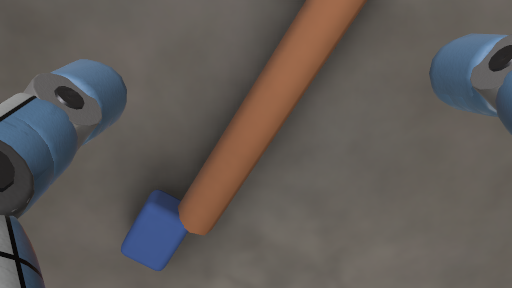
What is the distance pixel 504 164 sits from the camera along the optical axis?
0.741 feet

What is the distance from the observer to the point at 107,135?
22.4cm

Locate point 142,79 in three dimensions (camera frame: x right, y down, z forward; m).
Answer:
(-0.050, -0.028, 0.212)

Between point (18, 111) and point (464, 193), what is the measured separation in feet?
0.696

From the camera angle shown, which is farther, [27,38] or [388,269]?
[388,269]

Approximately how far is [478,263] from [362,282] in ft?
0.199

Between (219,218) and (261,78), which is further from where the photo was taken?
(219,218)

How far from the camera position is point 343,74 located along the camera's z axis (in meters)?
0.208

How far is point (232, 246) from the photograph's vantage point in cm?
25.0

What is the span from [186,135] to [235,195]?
3.9cm

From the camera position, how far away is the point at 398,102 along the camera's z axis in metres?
0.213

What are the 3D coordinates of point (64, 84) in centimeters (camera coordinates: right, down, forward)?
(-3.5, -1.1, 8.9)

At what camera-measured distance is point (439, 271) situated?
0.835 ft

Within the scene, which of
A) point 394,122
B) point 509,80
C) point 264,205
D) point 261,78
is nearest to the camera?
point 509,80

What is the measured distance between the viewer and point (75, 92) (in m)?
0.089

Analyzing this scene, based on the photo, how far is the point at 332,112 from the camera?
0.710 ft

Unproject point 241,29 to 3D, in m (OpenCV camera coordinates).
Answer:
(-0.006, -0.048, 0.201)

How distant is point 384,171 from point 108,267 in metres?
0.153

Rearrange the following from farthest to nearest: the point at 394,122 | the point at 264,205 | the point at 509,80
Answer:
the point at 264,205, the point at 394,122, the point at 509,80

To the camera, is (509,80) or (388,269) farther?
(388,269)

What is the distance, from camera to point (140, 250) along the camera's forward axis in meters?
0.230

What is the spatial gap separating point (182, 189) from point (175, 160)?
16mm

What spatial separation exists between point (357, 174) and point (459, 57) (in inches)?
5.54
